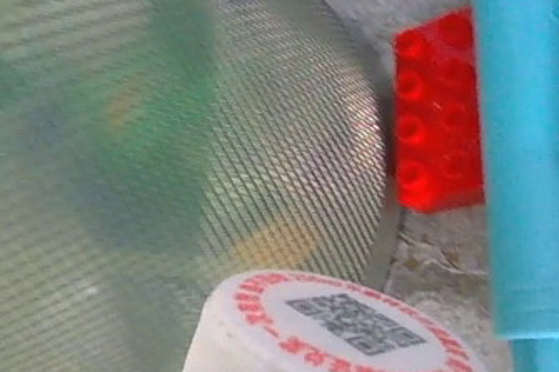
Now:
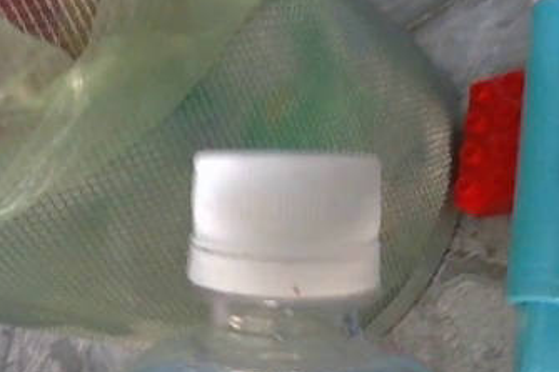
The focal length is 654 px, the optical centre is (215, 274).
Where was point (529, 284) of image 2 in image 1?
[529, 313]
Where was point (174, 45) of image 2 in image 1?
out of view
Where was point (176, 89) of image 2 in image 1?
out of view
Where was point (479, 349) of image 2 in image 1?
out of view
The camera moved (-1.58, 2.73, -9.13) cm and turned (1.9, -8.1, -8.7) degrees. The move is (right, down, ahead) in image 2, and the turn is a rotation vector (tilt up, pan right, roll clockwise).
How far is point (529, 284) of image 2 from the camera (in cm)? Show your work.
In image 1: (529, 313)
Lens distortion: small
With the camera's turn undone = (529, 313) rotated by (-1.9, 8.1, 8.7) degrees = (641, 398)
Disparity in y = 398 - 284 = 114 px
Pixels from centre = 398 - 274 = 124 px
Depth = (focal length * move down - pixels from centre * move ahead) / disparity = (654 * 2.73 - 124 * (-9.13)) / 114 = (1785.42 - (-1132.12)) / 114 = 2917.54 / 114 = 25.6 cm
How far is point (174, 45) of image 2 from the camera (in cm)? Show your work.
In image 1: out of view, so can't triangulate
Depth ≈ 20.4 cm
